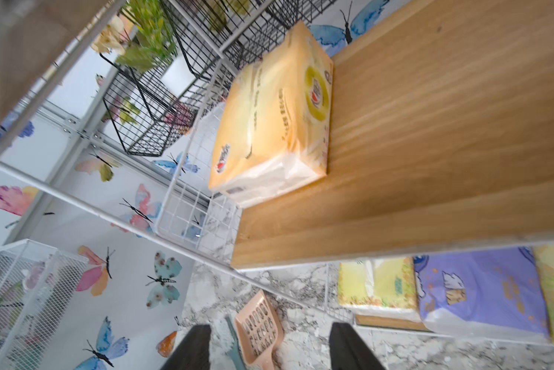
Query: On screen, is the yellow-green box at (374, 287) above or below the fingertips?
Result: above
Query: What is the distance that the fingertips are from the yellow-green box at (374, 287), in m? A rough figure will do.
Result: 0.26
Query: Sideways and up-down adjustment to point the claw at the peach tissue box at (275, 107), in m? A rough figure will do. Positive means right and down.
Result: (0.01, -0.06)
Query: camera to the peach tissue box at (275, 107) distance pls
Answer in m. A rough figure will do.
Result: 0.18
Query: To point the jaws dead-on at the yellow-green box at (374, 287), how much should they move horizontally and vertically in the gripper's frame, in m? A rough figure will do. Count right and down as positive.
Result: (0.13, 0.14)
